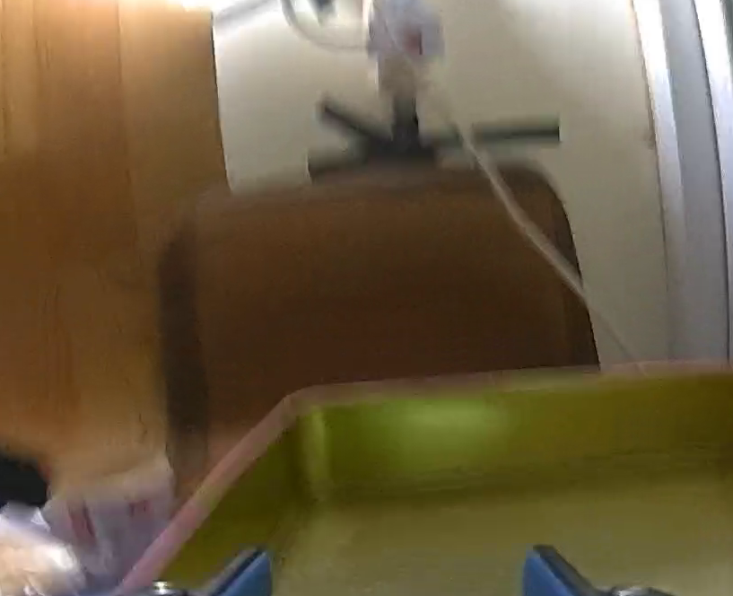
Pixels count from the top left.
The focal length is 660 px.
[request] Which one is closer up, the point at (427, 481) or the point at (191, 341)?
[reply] point at (427, 481)
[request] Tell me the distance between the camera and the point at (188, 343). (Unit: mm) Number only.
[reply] 600
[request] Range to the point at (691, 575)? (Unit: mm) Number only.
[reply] 288
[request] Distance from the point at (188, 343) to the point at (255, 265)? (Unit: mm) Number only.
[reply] 96
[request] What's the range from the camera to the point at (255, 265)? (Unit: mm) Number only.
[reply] 595
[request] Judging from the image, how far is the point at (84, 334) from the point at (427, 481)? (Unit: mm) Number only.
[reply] 384
